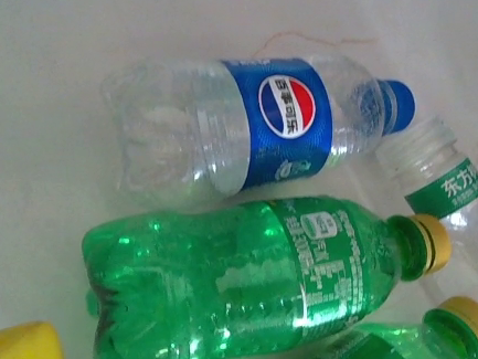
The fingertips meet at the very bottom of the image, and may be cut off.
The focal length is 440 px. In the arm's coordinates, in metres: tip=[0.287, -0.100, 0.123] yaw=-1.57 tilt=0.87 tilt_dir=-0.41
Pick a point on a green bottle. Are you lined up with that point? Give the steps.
Green bottle: at (261, 276)
Going straight down, the gripper lands at: (208, 339)
Offset right in the image ≈ 0.018 m
Offset up in the image ≈ 0.020 m
Image right, in the arm's axes = (cos(yaw), sin(yaw)) = (cos(-1.57), sin(-1.57)) = (0.001, -1.000)
Image up, in the arm's axes = (-sin(yaw), cos(yaw)) = (1.000, 0.001)
Move = offset right × image right + offset up × image up = 0.018 × (0.001, -1.000) + 0.020 × (1.000, 0.001) = (0.020, -0.018) m
Target = tip + move = (0.287, -0.100) + (0.020, -0.018) = (0.307, -0.118) m
Distance to move = √(0.020² + (-0.018)²) = 0.027 m
Lined up (within 0.02 m)? 0.027 ≥ 0.02, so no
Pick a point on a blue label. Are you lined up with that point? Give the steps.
Blue label: at (283, 91)
Going straight down, the gripper lands at: (208, 339)
Offset right in the image ≈ 0.027 m
Offset up in the image ≈ 0.095 m
Image right, in the arm's axes = (cos(yaw), sin(yaw)) = (cos(-1.57), sin(-1.57)) = (0.001, -1.000)
Image up, in the arm's axes = (-sin(yaw), cos(yaw)) = (1.000, 0.001)
Move = offset right × image right + offset up × image up = 0.027 × (0.001, -1.000) + 0.095 × (1.000, 0.001) = (0.095, -0.027) m
Target = tip + move = (0.287, -0.100) + (0.095, -0.027) = (0.382, -0.127) m
Distance to move = √(0.095² + (-0.027)²) = 0.099 m
Lined up (within 0.02 m)? 0.099 ≥ 0.02, so no
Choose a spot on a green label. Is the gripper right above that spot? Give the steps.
Green label: at (461, 185)
Going straight down, the gripper lands at: (208, 339)
Offset right in the image ≈ 0.130 m
Offset up in the image ≈ 0.070 m
Image right, in the arm's axes = (cos(yaw), sin(yaw)) = (cos(-1.57), sin(-1.57)) = (0.001, -1.000)
Image up, in the arm's axes = (-sin(yaw), cos(yaw)) = (1.000, 0.001)
Move = offset right × image right + offset up × image up = 0.130 × (0.001, -1.000) + 0.070 × (1.000, 0.001) = (0.070, -0.130) m
Target = tip + move = (0.287, -0.100) + (0.070, -0.130) = (0.357, -0.230) m
Distance to move = √(0.070² + (-0.130)²) = 0.148 m
Lined up (within 0.02 m)? 0.148 ≥ 0.02, so no
